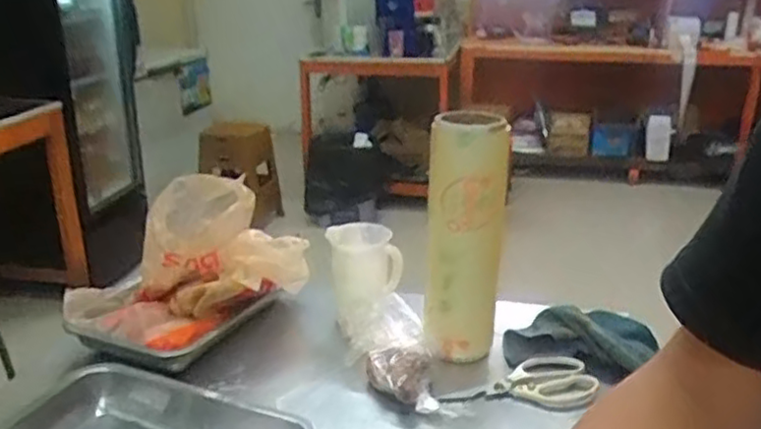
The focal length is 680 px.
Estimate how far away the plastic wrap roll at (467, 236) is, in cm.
85.8
